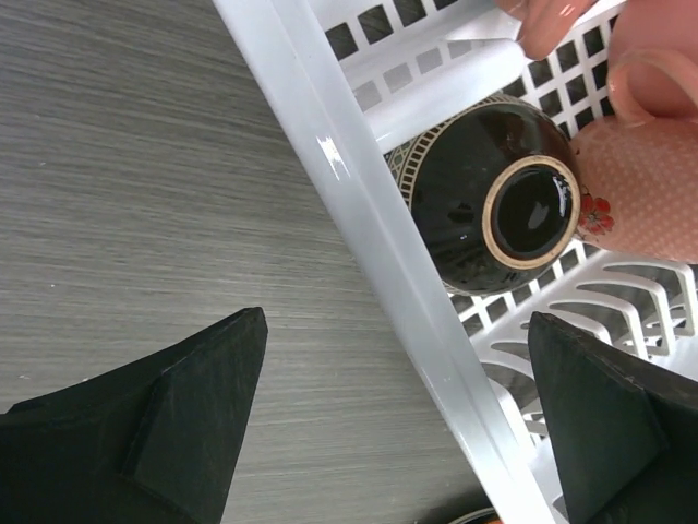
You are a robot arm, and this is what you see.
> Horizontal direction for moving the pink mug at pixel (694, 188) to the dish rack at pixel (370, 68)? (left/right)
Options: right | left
left
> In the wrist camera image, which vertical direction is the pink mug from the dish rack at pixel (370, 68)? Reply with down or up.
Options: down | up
down
